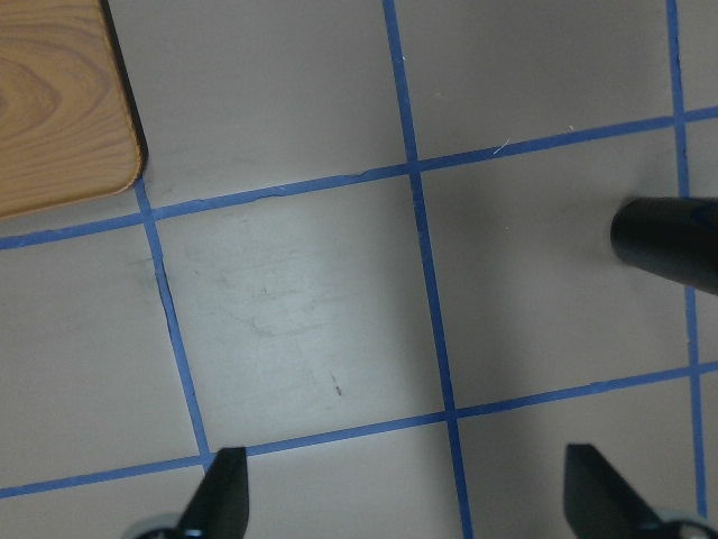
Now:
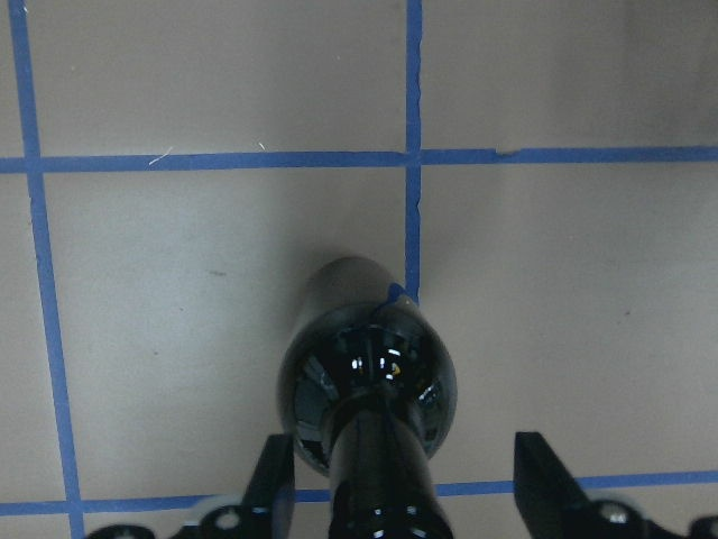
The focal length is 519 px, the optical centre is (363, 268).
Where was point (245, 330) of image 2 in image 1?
[567, 264]
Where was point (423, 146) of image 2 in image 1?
[686, 109]
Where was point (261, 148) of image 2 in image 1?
[571, 129]
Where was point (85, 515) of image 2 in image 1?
[460, 419]
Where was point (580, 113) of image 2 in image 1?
out of view
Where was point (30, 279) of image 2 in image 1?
[415, 249]
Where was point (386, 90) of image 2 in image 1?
[656, 73]
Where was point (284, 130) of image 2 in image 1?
[586, 114]
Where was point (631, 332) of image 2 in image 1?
out of view
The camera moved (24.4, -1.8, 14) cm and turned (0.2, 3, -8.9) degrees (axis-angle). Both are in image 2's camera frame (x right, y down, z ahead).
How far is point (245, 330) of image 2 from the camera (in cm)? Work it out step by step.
Same point in image 1: (567, 264)
Lens distortion: small
Corrected for the turn = (567, 264) rotated by (-0.2, -3, 8.9) degrees = (534, 295)
Shift in x = 534 - 245 = 289 px
Pixels from centre = 534 - 363 = 171 px
Depth = (focal length × move right - pixels from centre × move ahead) / shift = (519 × 24.4 - 171 × 14) / 289 = (12663.6 - 2394) / 289 = 10269.6 / 289 = 35.5 cm
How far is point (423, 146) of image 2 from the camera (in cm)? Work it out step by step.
Same point in image 1: (686, 109)
Lens distortion: small
Corrected for the turn = (686, 109) rotated by (-0.2, -3, 8.9) degrees = (669, 164)
Shift in x = 669 - 423 = 246 px
Pixels from centre = 669 - 363 = 306 px
Depth = (focal length × move right - pixels from centre × move ahead) / shift = (519 × 24.4 - 306 × 14) / 246 = (12663.6 - 4284) / 246 = 8379.6 / 246 = 34.1 cm
